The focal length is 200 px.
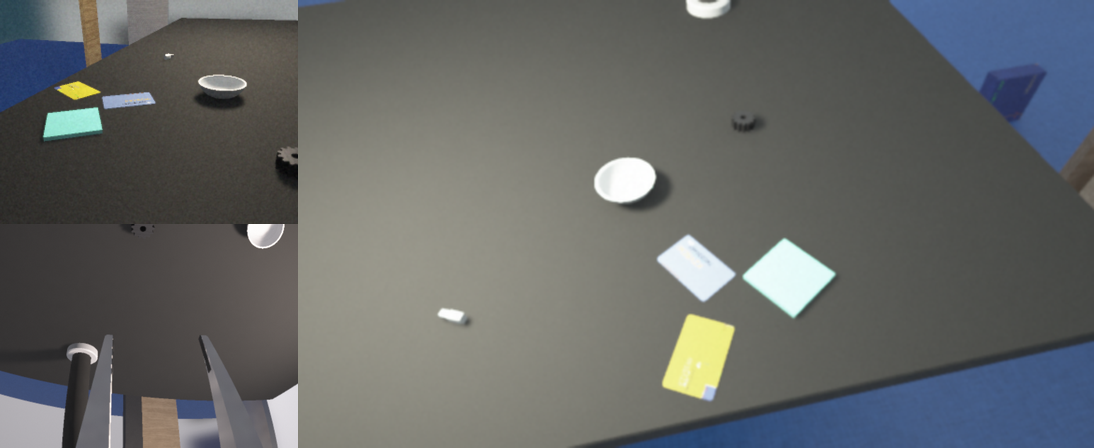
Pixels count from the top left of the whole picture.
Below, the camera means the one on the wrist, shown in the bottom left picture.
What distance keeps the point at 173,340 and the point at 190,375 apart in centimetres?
24.9

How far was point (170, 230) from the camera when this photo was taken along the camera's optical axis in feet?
1.00

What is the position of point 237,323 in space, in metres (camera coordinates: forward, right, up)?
(0.518, 0.241, 0.030)

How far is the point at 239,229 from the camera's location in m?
0.31

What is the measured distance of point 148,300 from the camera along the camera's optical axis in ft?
1.41

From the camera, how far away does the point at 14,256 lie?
0.991 ft

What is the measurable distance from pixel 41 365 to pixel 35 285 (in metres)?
0.36

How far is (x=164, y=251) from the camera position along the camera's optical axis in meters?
0.34

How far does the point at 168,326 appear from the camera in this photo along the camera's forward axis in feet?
1.65

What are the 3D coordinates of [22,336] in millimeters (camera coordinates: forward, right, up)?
(494, -355, -8)

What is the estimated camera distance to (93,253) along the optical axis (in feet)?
1.07

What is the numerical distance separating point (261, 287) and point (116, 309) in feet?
1.13

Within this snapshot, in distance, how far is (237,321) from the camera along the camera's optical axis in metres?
0.51

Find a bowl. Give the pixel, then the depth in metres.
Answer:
(265, 226), 0.297 metres

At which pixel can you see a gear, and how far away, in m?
(143, 230), 0.291 m
